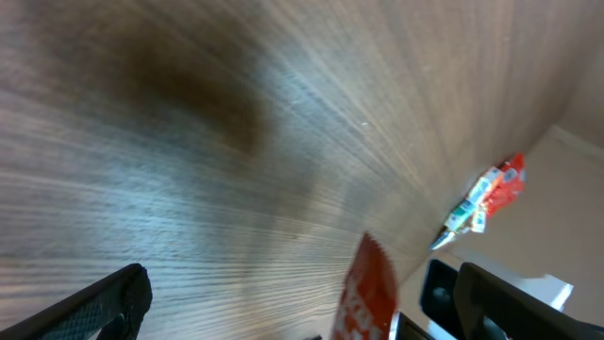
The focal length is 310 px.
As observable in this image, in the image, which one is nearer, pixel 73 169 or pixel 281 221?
pixel 73 169

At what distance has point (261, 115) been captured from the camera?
14.5 cm

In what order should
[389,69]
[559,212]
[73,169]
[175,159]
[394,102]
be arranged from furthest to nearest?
[559,212]
[394,102]
[389,69]
[175,159]
[73,169]

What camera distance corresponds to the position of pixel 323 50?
0.144 m

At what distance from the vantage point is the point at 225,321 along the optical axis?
27.0cm

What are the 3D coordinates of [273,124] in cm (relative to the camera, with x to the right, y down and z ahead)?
(-1.5, -2.3, 15.4)

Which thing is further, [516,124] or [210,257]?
[516,124]

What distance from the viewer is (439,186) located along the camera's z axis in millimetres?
450

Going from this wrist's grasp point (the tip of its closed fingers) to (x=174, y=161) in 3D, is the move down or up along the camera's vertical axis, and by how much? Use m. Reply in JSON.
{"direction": "up", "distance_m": 0.037}

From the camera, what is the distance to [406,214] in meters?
0.430

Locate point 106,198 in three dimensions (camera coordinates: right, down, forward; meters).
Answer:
(-0.078, 0.011, 0.121)

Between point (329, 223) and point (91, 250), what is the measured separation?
188 mm

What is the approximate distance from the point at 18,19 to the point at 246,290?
9.05 inches

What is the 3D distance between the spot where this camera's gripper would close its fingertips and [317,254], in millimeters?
220

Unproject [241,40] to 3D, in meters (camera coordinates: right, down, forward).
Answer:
(-0.023, -0.049, 0.115)

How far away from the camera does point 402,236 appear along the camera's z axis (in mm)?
505

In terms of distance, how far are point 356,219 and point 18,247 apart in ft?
0.850

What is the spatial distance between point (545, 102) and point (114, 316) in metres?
0.716

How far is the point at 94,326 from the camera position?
0.235ft

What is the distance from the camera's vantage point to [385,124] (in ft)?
0.744

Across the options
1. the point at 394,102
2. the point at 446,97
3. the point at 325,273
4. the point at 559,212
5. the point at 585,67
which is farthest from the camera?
the point at 559,212

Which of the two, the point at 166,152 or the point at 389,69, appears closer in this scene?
the point at 166,152

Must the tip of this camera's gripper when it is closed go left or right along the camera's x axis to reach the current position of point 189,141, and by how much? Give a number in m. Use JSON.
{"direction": "left", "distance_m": 0.047}

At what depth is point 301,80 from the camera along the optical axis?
14.7 cm

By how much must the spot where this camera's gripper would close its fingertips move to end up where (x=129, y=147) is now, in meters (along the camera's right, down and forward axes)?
(-0.064, -0.042, 0.019)

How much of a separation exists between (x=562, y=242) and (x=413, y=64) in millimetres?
836

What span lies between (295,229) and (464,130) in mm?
248
